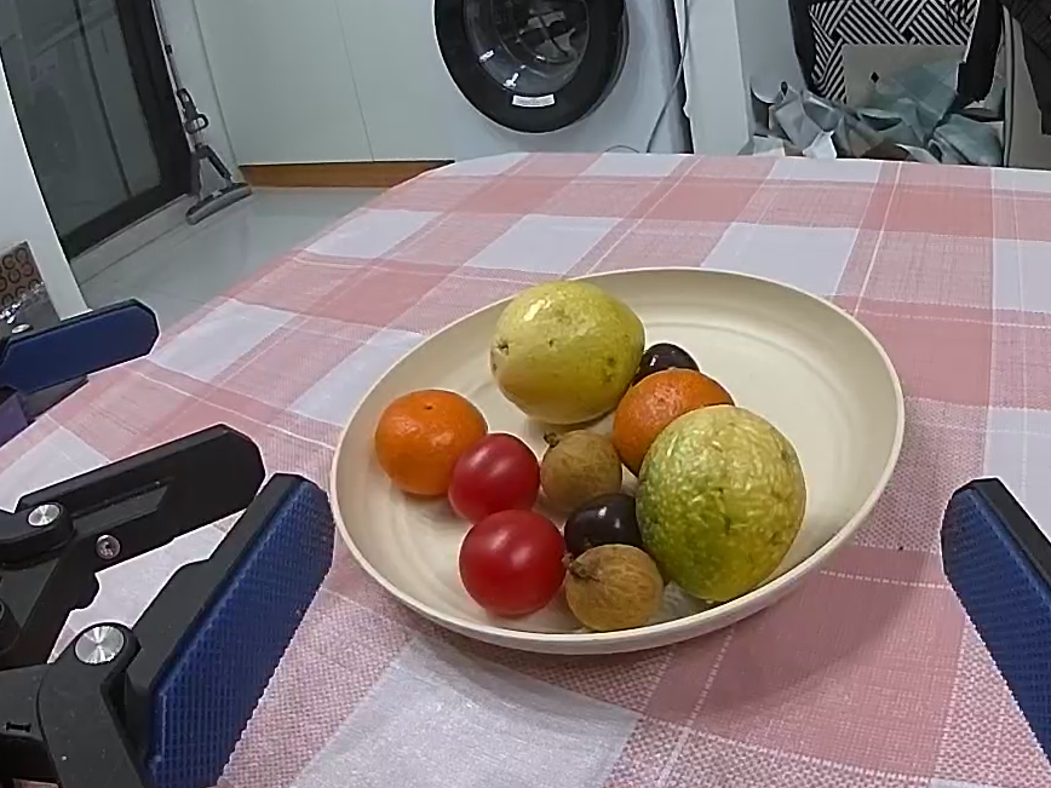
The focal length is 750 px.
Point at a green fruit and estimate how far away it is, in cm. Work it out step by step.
Location: (721, 490)
Edge pixels: (668, 575), (769, 424)
Span in the image = sqrt((769 - 668)^2 + (575 - 424)^2) = 182 px
Real span ≈ 4.8 cm
Depth = focal length * real span / span in the image = 750 * 4.8 / 182 = 19.8 cm
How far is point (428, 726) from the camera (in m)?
0.172
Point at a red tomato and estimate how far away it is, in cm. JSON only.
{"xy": [512, 551], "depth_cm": 19.3}
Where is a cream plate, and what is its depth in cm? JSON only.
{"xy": [794, 360], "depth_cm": 28.7}
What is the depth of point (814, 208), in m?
0.437
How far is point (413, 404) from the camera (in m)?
0.252
